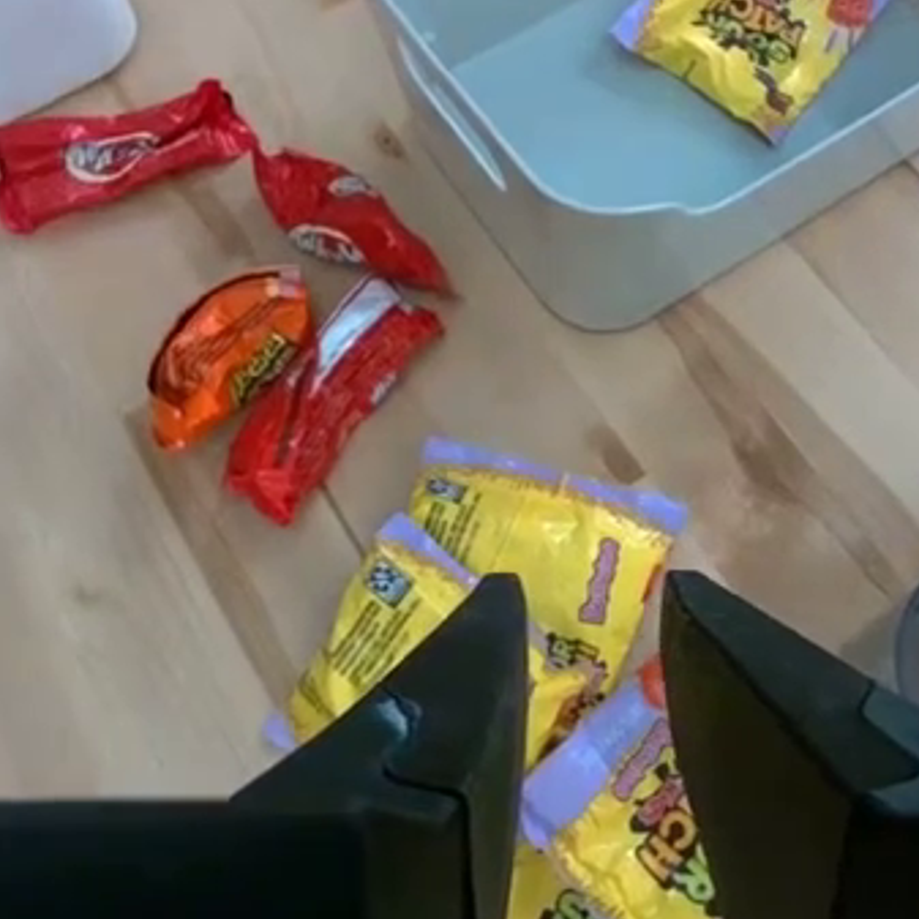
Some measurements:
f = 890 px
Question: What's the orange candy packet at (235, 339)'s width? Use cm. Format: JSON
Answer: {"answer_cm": 3}

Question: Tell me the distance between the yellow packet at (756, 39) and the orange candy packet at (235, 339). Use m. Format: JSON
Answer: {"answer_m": 0.21}

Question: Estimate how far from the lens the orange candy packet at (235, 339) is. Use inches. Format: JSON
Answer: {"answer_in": 11}

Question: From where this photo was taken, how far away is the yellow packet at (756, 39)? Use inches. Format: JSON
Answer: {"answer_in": 12}

